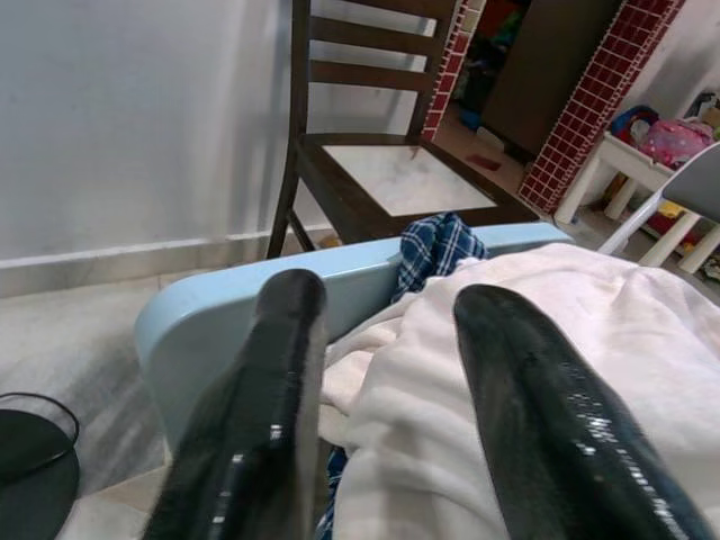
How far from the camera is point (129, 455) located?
0.790 metres

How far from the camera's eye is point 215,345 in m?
0.253

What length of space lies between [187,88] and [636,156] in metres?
1.531

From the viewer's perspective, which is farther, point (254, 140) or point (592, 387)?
point (254, 140)

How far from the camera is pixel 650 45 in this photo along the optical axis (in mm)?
1501

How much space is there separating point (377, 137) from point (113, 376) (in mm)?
734

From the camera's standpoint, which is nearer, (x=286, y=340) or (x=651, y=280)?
(x=286, y=340)

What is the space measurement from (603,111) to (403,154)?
41.56 inches

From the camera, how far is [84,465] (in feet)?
2.506

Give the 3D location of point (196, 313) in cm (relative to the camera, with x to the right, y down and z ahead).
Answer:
(-8.7, 2.4, 23.7)

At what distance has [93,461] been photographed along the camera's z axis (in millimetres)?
769

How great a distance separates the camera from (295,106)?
0.906 meters

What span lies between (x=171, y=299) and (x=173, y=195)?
82.0 cm

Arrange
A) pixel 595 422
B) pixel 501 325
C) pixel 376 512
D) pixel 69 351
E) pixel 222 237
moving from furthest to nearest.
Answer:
pixel 222 237 → pixel 69 351 → pixel 376 512 → pixel 501 325 → pixel 595 422

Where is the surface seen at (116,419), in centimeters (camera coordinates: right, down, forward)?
(-44.8, 27.6, 82.4)

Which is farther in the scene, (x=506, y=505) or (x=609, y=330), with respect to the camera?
(x=609, y=330)

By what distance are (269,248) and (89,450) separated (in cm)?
54.1

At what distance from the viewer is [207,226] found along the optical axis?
1.079 meters

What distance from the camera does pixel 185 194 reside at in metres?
0.997

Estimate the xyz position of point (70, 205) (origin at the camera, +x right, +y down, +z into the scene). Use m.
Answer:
(-0.569, -0.120, 0.883)

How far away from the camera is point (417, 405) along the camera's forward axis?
174 mm

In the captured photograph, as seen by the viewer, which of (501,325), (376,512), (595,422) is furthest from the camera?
(376,512)
